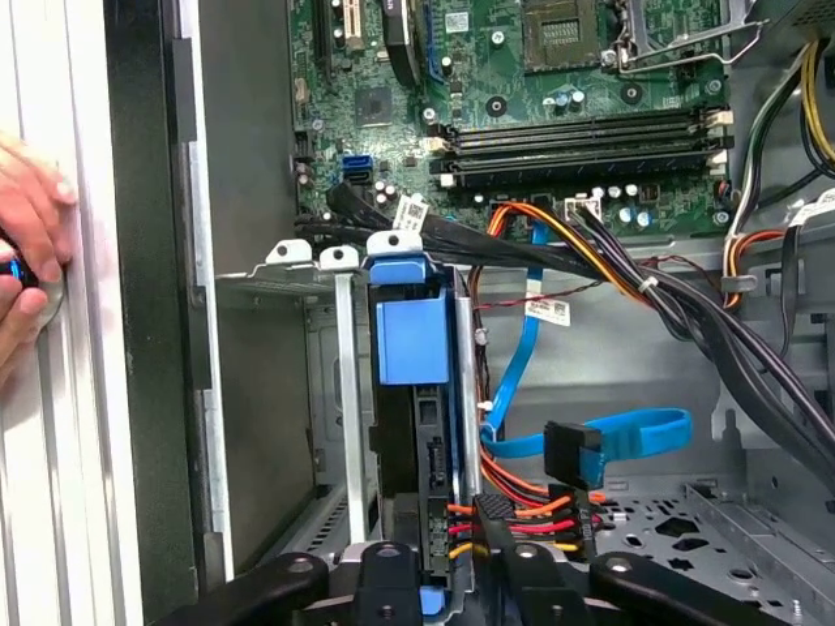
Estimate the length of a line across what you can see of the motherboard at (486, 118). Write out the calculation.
Actual size ≈ 24.0 cm
Endpoints: (295, 118), (731, 118)
Apparent size = 731 - 295 = 436 px
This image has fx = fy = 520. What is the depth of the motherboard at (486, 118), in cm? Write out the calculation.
Distance from the camera = focal length * actual size / apparent size = 520 * 24.0 / 436 = 28.6 cm
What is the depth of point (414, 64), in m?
0.259
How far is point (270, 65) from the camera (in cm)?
27.4
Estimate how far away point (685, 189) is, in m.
0.286
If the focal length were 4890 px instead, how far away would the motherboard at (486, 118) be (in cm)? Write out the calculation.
Distance from the camera = focal length * actual size / apparent size = 4890 * 24.0 / 436 = 269.2 cm
